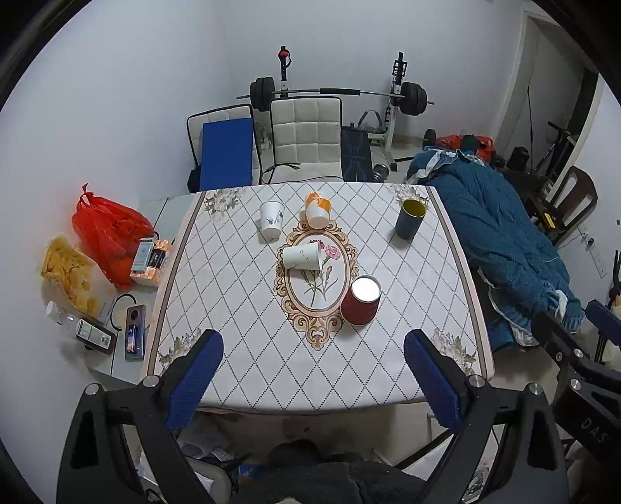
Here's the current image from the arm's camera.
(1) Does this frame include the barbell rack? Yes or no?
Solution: yes
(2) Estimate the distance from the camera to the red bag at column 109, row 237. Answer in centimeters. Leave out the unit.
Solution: 52.5
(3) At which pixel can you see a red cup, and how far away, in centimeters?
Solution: column 362, row 301, 45.6 cm
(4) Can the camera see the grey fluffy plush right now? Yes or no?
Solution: no
